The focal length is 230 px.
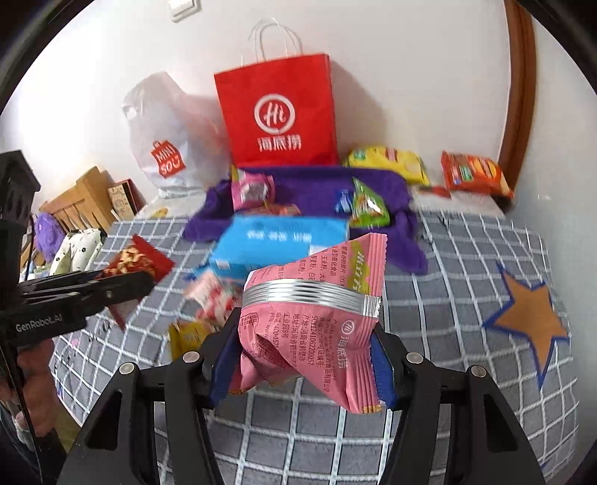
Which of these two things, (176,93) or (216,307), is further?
(176,93)

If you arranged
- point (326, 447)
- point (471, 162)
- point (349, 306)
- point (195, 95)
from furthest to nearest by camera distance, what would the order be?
point (195, 95), point (471, 162), point (326, 447), point (349, 306)

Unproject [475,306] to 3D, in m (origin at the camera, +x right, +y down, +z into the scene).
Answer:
(0.213, 0.064, 0.220)

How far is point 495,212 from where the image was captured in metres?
0.357

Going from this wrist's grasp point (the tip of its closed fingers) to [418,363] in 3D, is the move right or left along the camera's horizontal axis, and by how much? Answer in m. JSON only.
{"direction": "right", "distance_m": 0.041}

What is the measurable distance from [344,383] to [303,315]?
0.032 meters

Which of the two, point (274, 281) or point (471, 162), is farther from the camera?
point (471, 162)

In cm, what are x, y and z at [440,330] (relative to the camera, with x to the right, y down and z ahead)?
(15.1, 8.4, 21.2)

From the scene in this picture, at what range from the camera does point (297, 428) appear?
0.162m

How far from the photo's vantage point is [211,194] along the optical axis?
0.394 m

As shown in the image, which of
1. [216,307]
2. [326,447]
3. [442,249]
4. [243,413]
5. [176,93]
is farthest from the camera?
[176,93]

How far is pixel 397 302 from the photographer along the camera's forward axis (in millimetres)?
249

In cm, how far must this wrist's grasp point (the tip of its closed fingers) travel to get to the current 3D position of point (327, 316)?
4.9

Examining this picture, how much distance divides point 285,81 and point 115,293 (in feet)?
1.393

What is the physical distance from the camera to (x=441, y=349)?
0.196 m

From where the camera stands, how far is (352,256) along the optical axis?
0.095 metres

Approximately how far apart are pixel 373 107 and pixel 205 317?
1.727 feet

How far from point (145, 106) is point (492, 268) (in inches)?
27.41

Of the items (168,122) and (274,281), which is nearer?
(274,281)

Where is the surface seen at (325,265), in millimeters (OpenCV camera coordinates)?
(9, 5, 93)

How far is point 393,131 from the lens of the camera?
463 mm

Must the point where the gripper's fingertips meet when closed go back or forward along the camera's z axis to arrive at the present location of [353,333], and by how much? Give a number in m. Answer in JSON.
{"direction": "back", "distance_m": 0.042}

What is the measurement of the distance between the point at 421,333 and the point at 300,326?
0.646ft

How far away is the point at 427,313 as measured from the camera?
0.229 m

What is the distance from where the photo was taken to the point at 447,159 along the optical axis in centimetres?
43.7

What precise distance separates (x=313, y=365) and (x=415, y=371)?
37mm

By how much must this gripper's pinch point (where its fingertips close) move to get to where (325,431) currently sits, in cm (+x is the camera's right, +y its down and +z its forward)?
(1.9, 12.0, 2.9)
